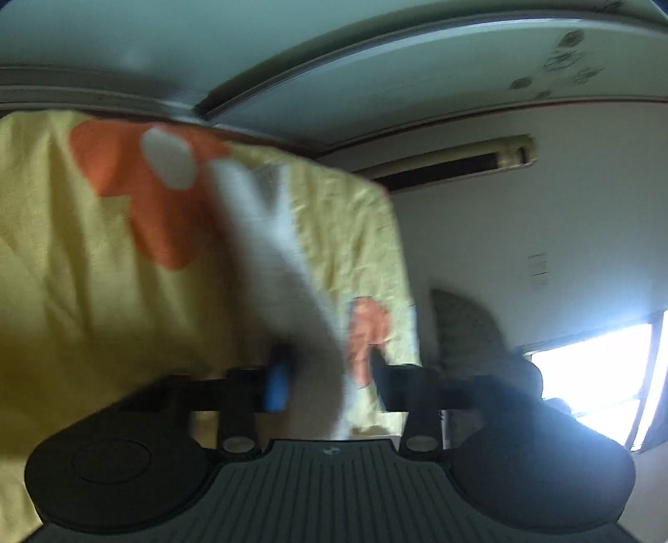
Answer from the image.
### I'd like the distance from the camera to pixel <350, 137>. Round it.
Approx. 1.27 meters

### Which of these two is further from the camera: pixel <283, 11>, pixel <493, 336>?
Pixel <493, 336>

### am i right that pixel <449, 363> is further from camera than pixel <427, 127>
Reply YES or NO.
YES

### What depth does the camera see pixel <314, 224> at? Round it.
Approx. 0.21 meters

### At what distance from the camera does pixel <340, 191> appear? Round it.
Approx. 0.27 meters

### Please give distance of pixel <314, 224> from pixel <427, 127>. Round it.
Approx. 1.23 meters

